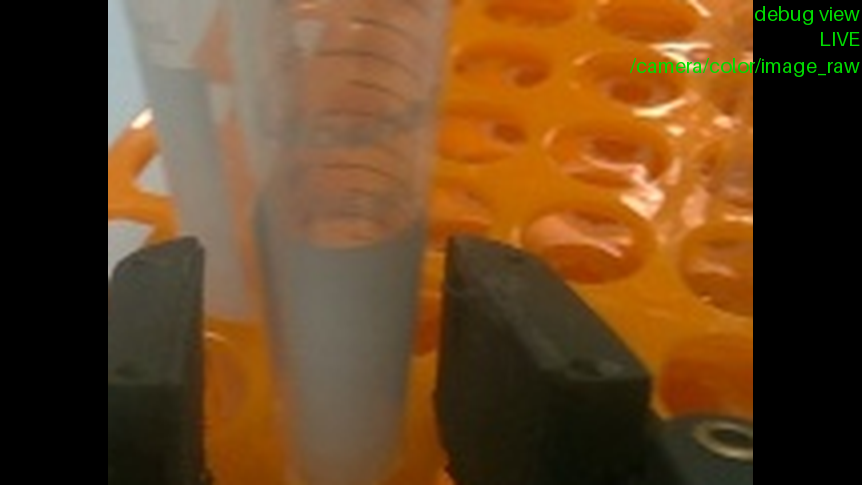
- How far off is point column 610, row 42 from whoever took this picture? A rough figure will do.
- 0.18 m
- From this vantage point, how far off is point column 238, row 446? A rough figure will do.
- 0.11 m
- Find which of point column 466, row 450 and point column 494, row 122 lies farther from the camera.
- point column 494, row 122
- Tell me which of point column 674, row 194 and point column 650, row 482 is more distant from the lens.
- point column 674, row 194
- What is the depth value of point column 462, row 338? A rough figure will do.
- 0.09 m
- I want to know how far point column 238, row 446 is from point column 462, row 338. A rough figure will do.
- 0.03 m
